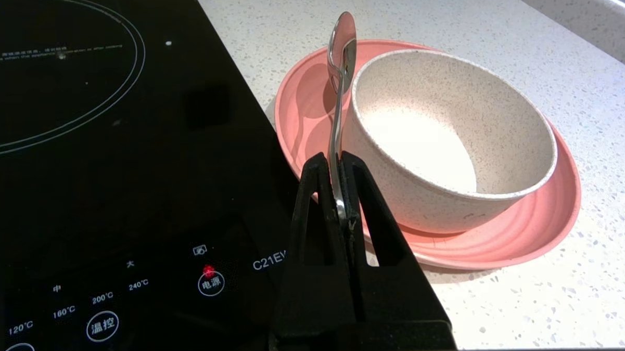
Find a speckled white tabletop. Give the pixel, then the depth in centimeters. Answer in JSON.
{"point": [570, 304], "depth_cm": 19}
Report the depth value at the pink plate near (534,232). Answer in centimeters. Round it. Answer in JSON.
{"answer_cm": 20}
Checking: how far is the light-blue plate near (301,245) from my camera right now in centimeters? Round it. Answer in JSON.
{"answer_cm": null}
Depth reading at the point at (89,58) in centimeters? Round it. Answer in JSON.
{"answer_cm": 24}
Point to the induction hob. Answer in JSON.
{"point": [102, 148]}
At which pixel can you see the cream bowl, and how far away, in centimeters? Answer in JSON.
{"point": [450, 143], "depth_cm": 24}
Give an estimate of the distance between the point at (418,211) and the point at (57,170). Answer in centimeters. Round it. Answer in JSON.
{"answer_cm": 20}
